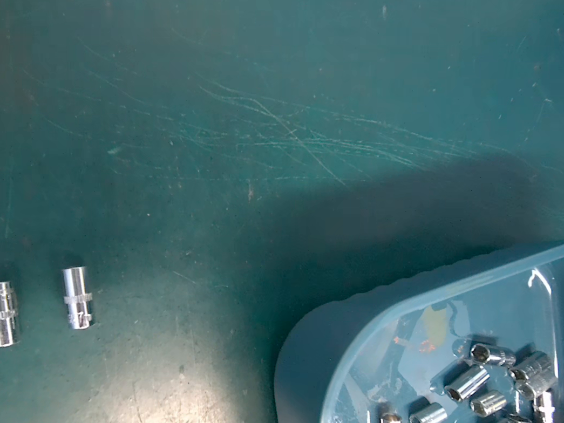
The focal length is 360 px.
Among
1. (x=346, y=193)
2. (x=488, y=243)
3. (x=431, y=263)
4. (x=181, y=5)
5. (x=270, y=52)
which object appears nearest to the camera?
(x=181, y=5)

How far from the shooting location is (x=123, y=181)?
158 mm

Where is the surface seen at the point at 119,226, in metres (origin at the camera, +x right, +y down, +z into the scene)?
(-0.075, 0.007, 0.157)

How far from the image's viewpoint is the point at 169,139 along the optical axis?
0.169 metres

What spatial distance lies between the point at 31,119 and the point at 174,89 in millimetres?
64

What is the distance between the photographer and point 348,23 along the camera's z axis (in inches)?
8.55

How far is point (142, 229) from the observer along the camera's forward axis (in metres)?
0.161

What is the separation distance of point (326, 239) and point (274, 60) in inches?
3.65

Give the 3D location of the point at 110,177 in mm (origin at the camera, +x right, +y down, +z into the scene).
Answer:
(-79, -15, 155)

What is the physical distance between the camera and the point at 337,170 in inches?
8.36

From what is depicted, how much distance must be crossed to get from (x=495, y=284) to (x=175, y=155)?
8.86 inches

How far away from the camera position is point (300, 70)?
203 mm

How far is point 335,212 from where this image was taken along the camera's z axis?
212mm

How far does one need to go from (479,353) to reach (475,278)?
117 millimetres

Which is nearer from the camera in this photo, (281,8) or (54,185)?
(54,185)

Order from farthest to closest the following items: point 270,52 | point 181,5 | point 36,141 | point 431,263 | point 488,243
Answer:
1. point 488,243
2. point 431,263
3. point 270,52
4. point 181,5
5. point 36,141

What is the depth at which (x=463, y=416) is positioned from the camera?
255mm

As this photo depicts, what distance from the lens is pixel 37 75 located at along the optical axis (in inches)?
5.63

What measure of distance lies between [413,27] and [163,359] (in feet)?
0.736

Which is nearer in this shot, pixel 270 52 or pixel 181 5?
pixel 181 5

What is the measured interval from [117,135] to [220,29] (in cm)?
7.1

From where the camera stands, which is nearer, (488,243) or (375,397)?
(375,397)

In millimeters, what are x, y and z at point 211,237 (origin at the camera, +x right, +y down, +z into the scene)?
(-36, 13, 177)
